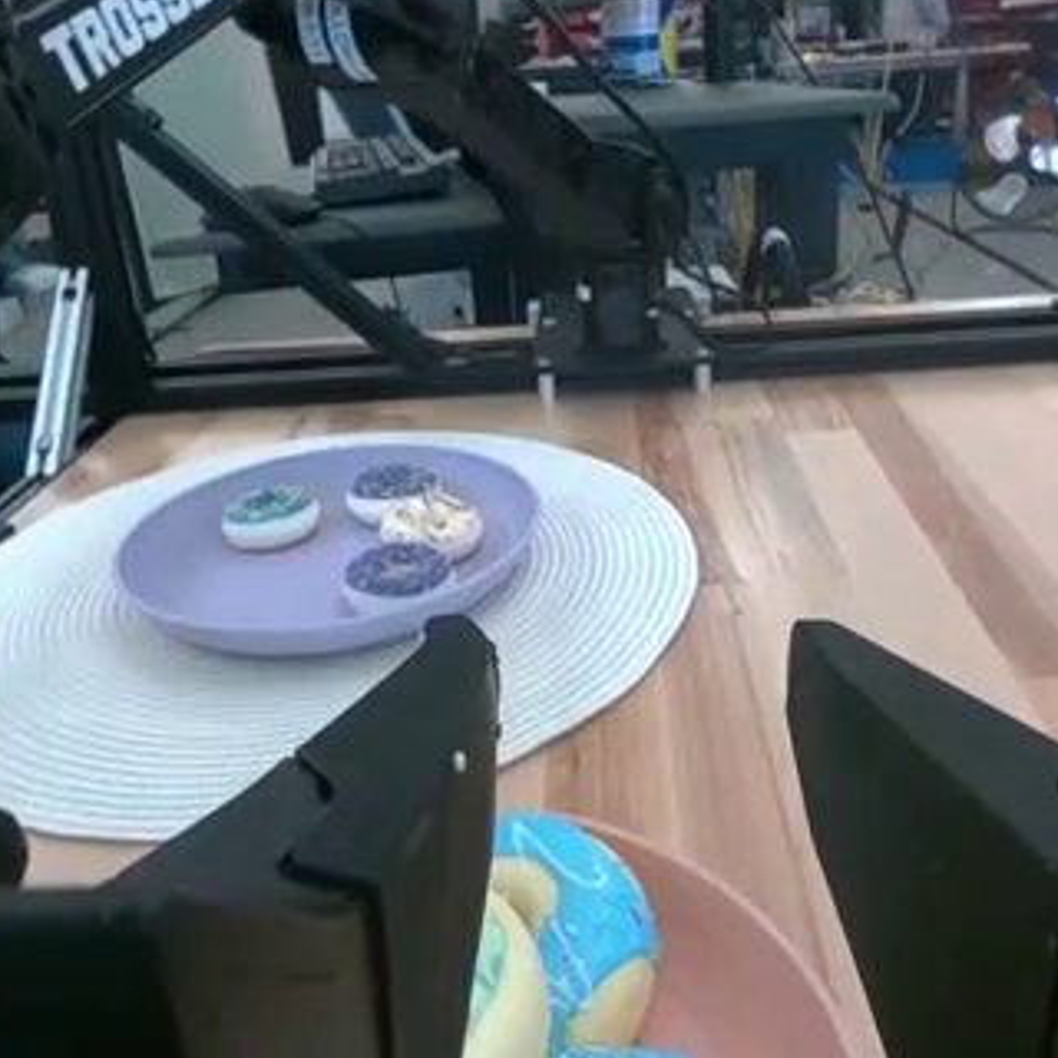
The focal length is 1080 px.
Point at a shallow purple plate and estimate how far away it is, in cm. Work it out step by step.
Location: (219, 590)
Edge pixels: (121, 586), (535, 517)
Span in pixels = √((535 - 121)² + (586 - 517)²) = 420 px
Physical span ≈ 18.6 cm
Depth = focal length × physical span / span in pixels = 1080 × 18.6 / 420 = 47.8 cm
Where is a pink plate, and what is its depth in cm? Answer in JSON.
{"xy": [742, 1013], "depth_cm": 25.5}
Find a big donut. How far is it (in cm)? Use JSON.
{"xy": [563, 881], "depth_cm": 27.0}
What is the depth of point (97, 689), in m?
0.431
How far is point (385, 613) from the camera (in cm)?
43.2
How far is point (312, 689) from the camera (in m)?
0.420
